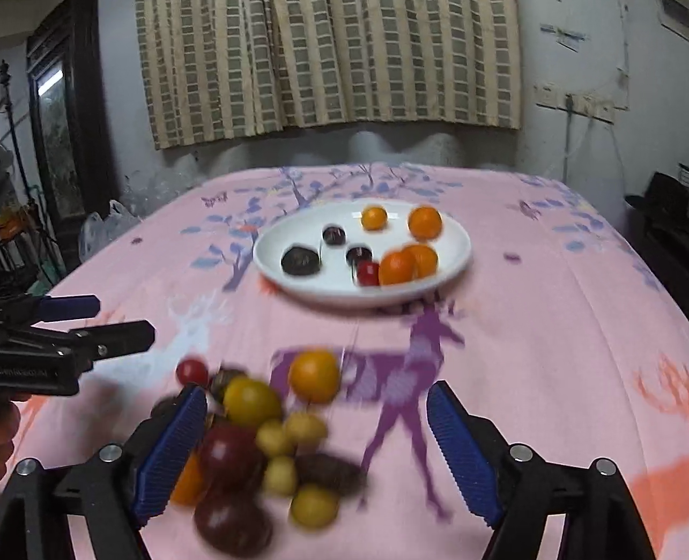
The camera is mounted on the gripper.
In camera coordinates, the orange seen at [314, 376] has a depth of 218 millimetres.
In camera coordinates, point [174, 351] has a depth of 283 millimetres.
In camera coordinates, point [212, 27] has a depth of 939 millimetres.
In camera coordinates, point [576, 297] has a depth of 296 millimetres.
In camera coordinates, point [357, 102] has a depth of 1021 millimetres.
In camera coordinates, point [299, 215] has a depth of 469 millimetres.
